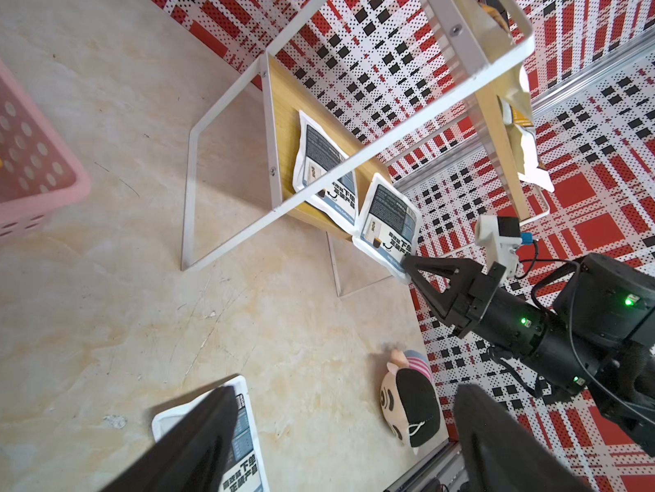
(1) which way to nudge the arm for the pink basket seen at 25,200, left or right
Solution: left
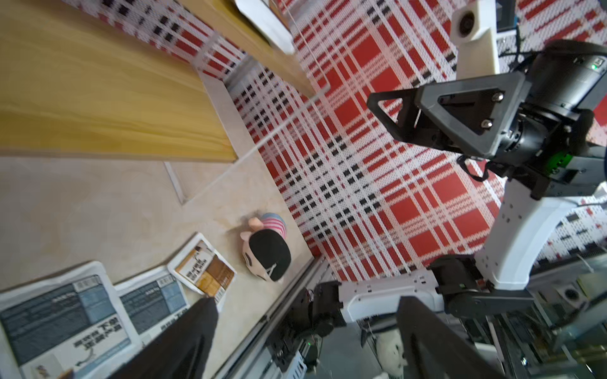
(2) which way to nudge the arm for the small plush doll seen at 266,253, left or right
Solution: left
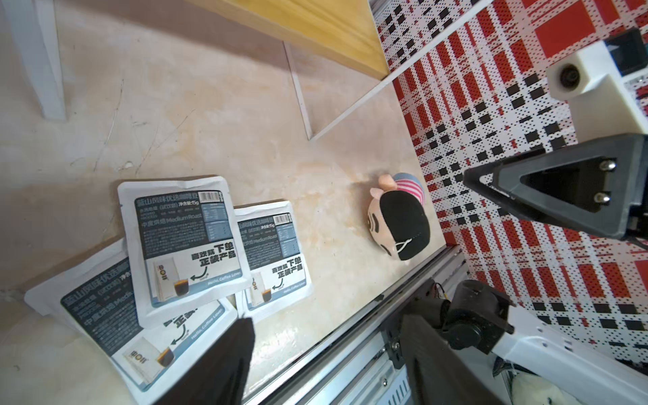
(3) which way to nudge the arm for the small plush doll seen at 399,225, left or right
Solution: right
